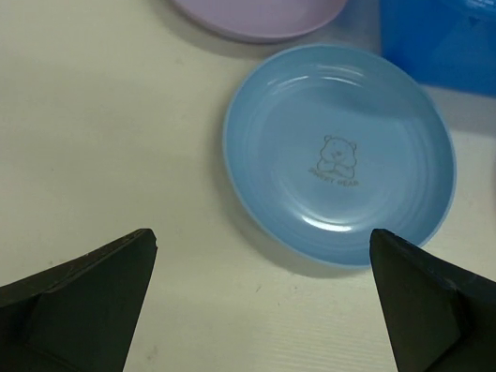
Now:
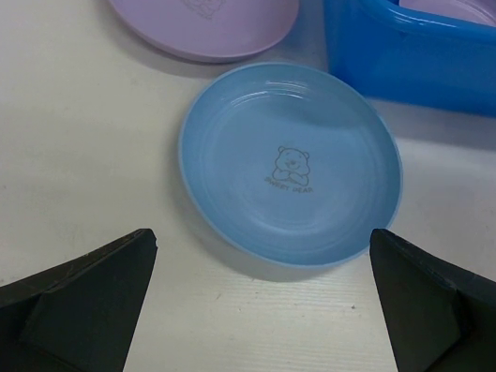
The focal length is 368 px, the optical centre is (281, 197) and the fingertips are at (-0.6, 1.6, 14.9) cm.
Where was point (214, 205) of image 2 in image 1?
[256, 195]
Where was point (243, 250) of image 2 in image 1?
[282, 244]
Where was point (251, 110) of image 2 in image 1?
[299, 95]
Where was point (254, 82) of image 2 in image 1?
[304, 66]
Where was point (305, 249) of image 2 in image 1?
[345, 246]
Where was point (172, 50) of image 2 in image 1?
[216, 27]
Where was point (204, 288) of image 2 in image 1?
[244, 279]
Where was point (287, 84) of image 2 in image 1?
[339, 69]
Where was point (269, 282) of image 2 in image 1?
[309, 278]
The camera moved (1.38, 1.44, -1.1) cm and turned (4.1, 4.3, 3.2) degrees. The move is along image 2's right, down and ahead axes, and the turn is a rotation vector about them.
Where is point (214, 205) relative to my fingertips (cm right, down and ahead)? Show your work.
Match in image 1: (256, 195)
Lens distortion: small
Corrected for the turn = (256, 195) rotated by (-4.1, -4.3, -3.2) degrees = (229, 224)
Shift in y = 224 - 205 = 19 px
Pixels from centre = 224 - 197 = 27 px
Depth = (focal length * move down - pixels from centre * move ahead) / shift = (368 * 1.44 - 27 * (-1.1)) / 19 = (529.92 - (-29.7)) / 19 = 559.62 / 19 = 29.5 cm
Right of the camera = (x - centre x) * depth / focal length = (214 - 281) * 29.5 / 368 = -5.4 cm
Down from the camera = (y - centre y) * depth / focal length = (205 - 197) * 29.5 / 368 = 0.6 cm
Offset = (right, down, depth) - fingertips = (-5.4, 0.6, 29.5) - (-0.6, 1.6, 14.9) = (-4.8, -1.0, 14.6) cm
Between the fingers? no
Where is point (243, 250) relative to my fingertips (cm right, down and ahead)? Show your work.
Match in image 1: (282, 244)
Lens distortion: small
Corrected for the turn = (282, 244) rotated by (-4.1, -4.3, -3.2) degrees = (258, 272)
Shift in y = 272 - 250 = 22 px
Pixels from centre = 272 - 197 = 75 px
Depth = (focal length * move down - pixels from centre * move ahead) / shift = (368 * 1.44 - 75 * (-1.1)) / 22 = (529.92 - (-82.5)) / 22 = 612.42 / 22 = 27.8 cm
Right of the camera = (x - centre x) * depth / focal length = (243 - 281) * 27.8 / 368 = -2.9 cm
Down from the camera = (y - centre y) * depth / focal length = (250 - 197) * 27.8 / 368 = 4.0 cm
Offset = (right, down, depth) - fingertips = (-2.9, 4.0, 27.8) - (-0.6, 1.6, 14.9) = (-2.3, 2.4, 12.9) cm
Between the fingers? no
